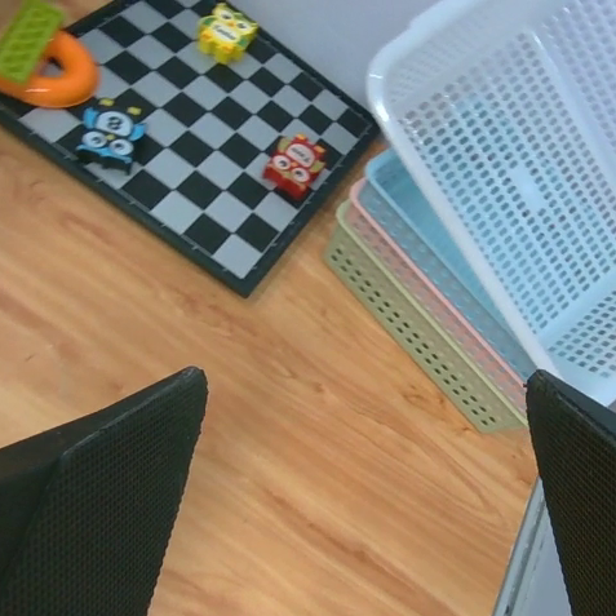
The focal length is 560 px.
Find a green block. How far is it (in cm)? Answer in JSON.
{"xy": [13, 61], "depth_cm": 49.8}
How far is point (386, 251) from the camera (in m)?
0.529
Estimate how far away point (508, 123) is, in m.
0.540
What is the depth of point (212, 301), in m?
0.542
